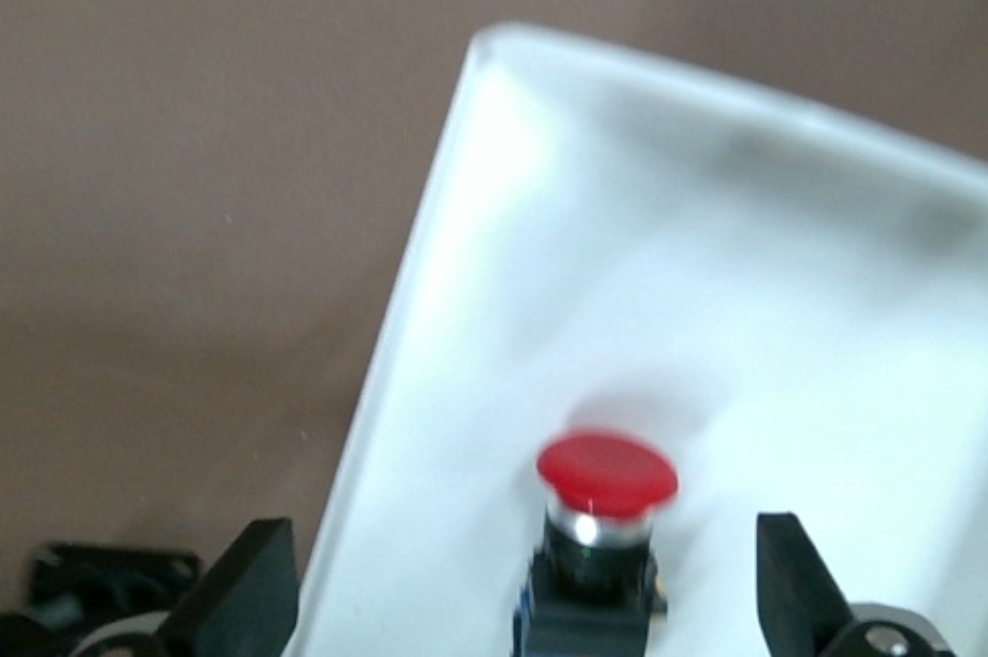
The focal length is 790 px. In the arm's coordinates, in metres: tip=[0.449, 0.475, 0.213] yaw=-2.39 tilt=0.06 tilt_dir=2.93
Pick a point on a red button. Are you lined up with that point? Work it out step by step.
Red button: at (601, 473)
Spot straight below the gripper: (529, 422)
Error right in the picture ≈ 0.019 m
Error up in the picture ≈ -0.006 m
Picture right, in the arm's axes = (cos(yaw), sin(yaw)) = (cos(-2.39), sin(-2.39)) = (-0.731, -0.683)
Picture up, in the arm's axes = (-sin(yaw), cos(yaw)) = (0.683, -0.731)
Move = error right * picture right + error up * picture up = 0.019 * (-0.731, -0.683) + (-0.006) * (0.683, -0.731) = (-0.018, -0.009) m
New position = tip + move = (0.449, 0.475) + (-0.018, -0.009) = (0.431, 0.466) m
Length of the move = sqrt((-0.018)^2 + (-0.009)^2) = 0.02012 m
Lined up (within 0.02 m)? 0.02012 >= 0.02, so no
